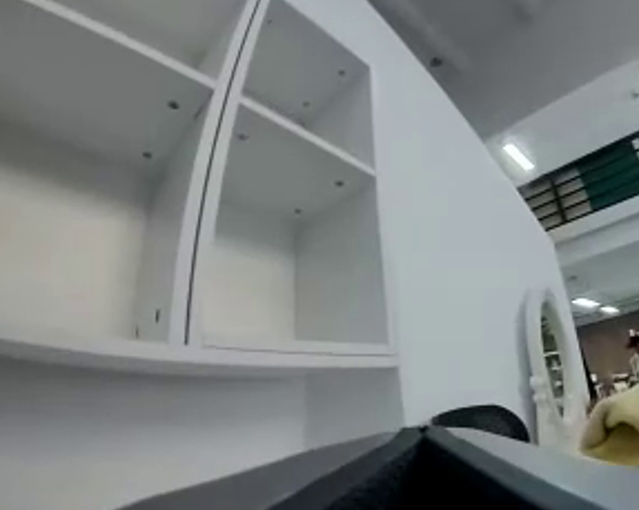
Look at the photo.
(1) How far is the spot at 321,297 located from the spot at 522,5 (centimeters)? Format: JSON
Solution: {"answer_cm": 492.8}
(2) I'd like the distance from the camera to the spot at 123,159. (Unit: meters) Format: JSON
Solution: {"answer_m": 0.533}
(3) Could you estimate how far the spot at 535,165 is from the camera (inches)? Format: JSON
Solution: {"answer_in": 165.4}
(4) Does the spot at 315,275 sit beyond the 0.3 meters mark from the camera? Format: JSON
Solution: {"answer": true}
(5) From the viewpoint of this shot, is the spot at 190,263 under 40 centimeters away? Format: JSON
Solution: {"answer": true}
